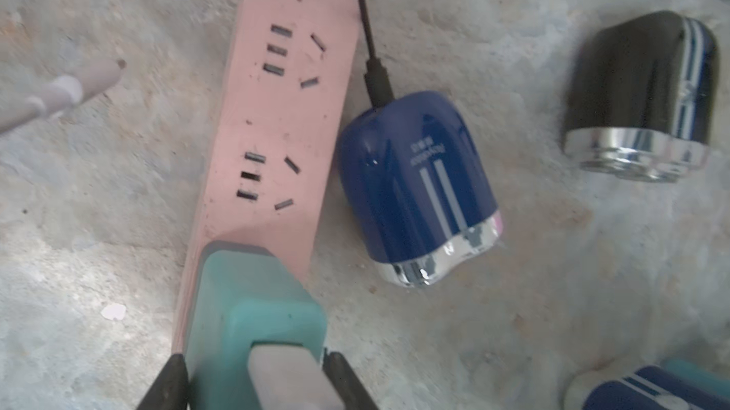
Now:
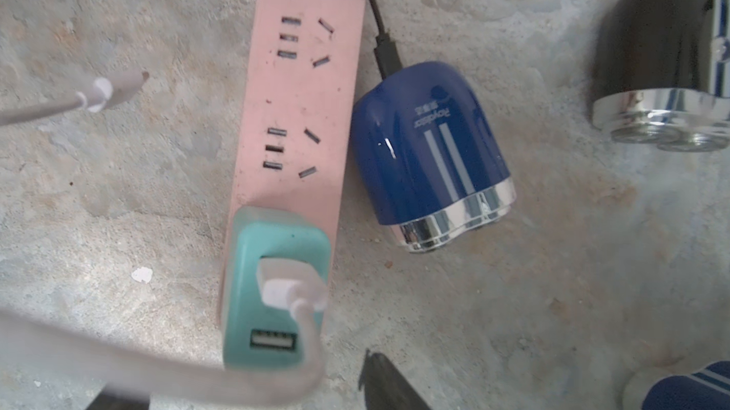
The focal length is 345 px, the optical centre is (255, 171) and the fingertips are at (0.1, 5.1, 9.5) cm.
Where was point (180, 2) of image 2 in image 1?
out of view
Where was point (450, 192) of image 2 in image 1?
[444, 231]
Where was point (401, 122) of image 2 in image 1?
[397, 158]
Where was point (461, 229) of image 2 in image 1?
[449, 264]
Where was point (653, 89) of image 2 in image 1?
[625, 128]
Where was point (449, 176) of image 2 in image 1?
[443, 214]
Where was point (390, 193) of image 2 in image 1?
[381, 229]
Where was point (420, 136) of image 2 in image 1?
[416, 174]
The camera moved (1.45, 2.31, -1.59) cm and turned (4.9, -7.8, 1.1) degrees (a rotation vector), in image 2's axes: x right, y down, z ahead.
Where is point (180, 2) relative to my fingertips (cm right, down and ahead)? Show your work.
In image 1: out of view, so can't triangulate
Estimated depth ≈ 16.5 cm
Right of the camera ≈ -3.6 cm
Down from the camera ≈ -7.6 cm
From the fingertips = (right, down, depth) − fingertips = (-3.6, -7.6, 16.5) − (0.1, 5.1, 9.5) = (-3.7, -12.7, 7.0) cm
Would the fingertips close on that exact spot? no
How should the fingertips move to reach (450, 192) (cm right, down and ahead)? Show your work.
In image 1: (444, 231)
Lens distortion: small
With the camera's turn undone = (444, 231) rotated by (-4.9, 7.8, -1.1) degrees = (517, 264)
Parallax in y = 264 − 192 = 72 px
Pixels from centre = 264 − 171 = 93 px
Depth = (focal length × move down − pixels from centre × move ahead) / parallax = (345 × 2.31 − 93 × (-1.59)) / 72 = (796.95 − (-147.87)) / 72 = 944.82 / 72 = 13.1 cm
Right of the camera = (x − centre x) × depth / focal length = (450 − 255) × 13.1 / 345 = 7.4 cm
Down from the camera = (y − centre y) × depth / focal length = (192 − 171) × 13.1 / 345 = 0.8 cm
From the fingertips = (right, down, depth) − fingertips = (7.4, 0.8, 13.1) − (0.1, 5.1, 9.5) = (7.3, -4.3, 3.6) cm
Would the fingertips close on that exact spot? no
